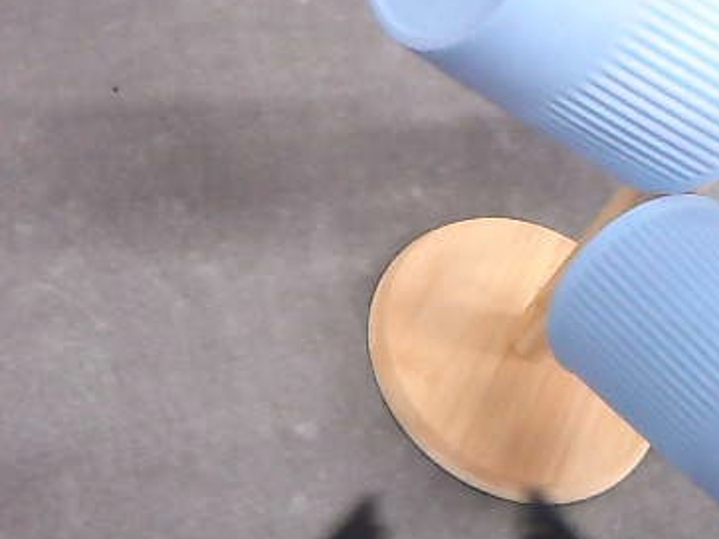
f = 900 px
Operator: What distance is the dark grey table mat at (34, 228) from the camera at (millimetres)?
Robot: Approximately 414 mm.
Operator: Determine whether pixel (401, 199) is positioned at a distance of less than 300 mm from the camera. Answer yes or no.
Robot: No.
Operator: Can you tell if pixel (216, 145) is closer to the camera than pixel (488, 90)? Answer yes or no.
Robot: No.
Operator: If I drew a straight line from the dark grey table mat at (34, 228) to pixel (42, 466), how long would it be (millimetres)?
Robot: Approximately 111 mm.
